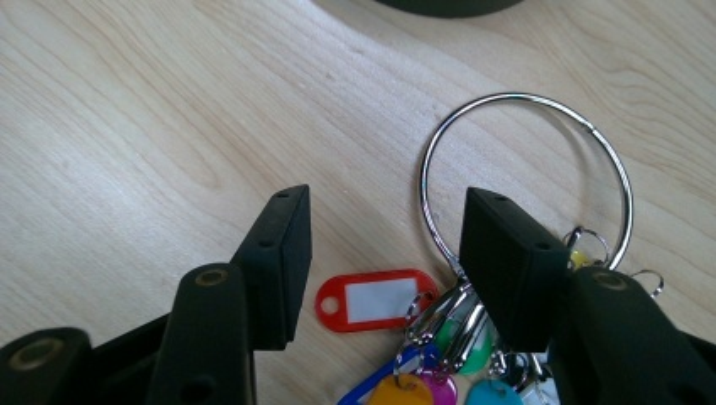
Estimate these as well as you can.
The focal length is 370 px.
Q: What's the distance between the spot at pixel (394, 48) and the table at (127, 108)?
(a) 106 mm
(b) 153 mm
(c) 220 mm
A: (a)
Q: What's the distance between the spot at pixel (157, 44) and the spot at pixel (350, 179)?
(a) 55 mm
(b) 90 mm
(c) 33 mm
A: (b)
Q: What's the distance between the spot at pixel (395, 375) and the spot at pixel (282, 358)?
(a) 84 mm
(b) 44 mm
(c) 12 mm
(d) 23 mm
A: (b)
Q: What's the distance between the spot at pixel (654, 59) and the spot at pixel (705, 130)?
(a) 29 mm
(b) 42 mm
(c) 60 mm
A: (b)
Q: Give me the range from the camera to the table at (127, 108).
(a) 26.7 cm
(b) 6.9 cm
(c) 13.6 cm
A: (c)
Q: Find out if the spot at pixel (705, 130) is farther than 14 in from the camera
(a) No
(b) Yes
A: (a)
